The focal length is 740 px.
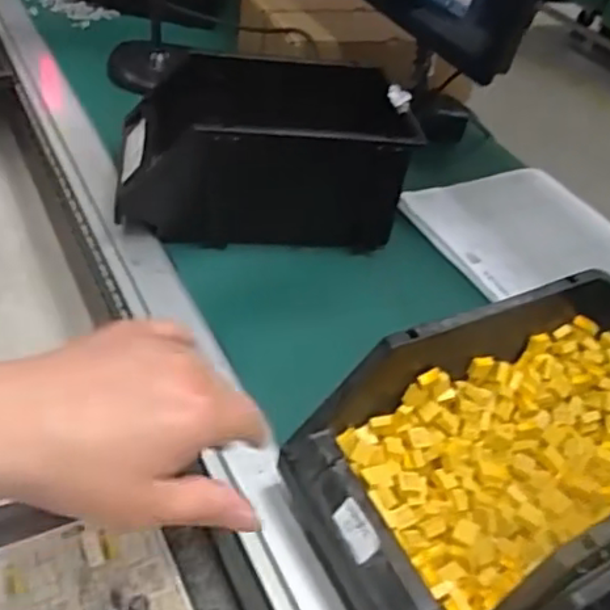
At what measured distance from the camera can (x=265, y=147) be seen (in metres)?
0.584

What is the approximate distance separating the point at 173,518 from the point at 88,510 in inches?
1.46

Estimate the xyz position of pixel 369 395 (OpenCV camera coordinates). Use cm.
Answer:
(3.9, 5.1, 44.7)

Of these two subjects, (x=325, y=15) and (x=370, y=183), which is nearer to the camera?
(x=370, y=183)

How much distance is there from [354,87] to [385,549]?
0.428 meters

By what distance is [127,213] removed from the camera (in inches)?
24.48

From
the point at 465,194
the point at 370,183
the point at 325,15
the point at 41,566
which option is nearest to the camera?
the point at 41,566

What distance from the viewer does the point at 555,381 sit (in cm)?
49.0

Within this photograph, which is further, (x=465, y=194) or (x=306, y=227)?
(x=465, y=194)

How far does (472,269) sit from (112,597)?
41.2cm

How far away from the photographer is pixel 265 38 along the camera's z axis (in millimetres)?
817

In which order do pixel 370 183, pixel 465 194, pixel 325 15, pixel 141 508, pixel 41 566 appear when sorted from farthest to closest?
pixel 325 15
pixel 465 194
pixel 370 183
pixel 41 566
pixel 141 508

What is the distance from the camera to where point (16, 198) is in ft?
2.841

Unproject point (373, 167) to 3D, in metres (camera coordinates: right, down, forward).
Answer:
(0.058, -0.117, 0.610)

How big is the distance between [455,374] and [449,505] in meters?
0.078

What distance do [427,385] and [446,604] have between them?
122 millimetres

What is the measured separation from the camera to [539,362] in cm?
50.3

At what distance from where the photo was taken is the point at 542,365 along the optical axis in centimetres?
50.3

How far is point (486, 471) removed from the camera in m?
0.452

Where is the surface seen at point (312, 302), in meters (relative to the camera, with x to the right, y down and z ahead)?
(0.007, -0.005, 0.607)

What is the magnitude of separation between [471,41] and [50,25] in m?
0.594

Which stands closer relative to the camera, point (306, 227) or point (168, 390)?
point (168, 390)

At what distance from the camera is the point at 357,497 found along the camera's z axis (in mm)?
421
